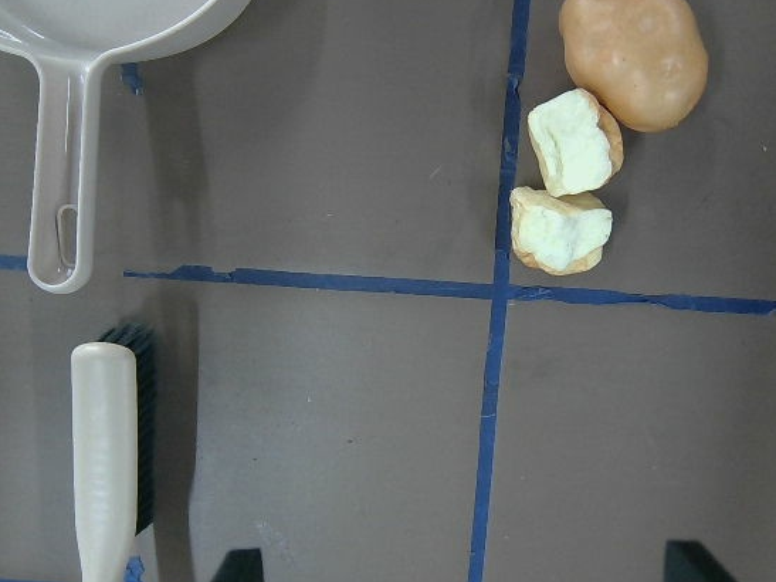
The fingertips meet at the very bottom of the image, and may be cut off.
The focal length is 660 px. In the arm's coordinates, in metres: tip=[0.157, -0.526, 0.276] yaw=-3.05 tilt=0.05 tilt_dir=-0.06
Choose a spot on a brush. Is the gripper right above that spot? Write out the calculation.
Brush: at (112, 368)
Going straight down, the gripper lands at: (448, 364)
Offset right in the picture: about -0.203 m
Offset up in the picture: about 0.010 m
Picture right, in the arm's axes = (cos(yaw), sin(yaw)) = (cos(-3.05), sin(-3.05)) = (-0.996, -0.091)
Picture up, in the arm's axes = (-sin(yaw), cos(yaw)) = (0.091, -0.996)
Move = offset right * picture right + offset up * picture up = -0.203 * (-0.996, -0.091) + 0.010 * (0.091, -0.996) = (0.203, 0.009) m
New position = tip + move = (0.157, -0.526) + (0.203, 0.009) = (0.360, -0.517) m
Length of the move = sqrt(0.203^2 + 0.009^2) = 0.203 m
Lined up (within 0.02 m)? 0.203 >= 0.02, so no
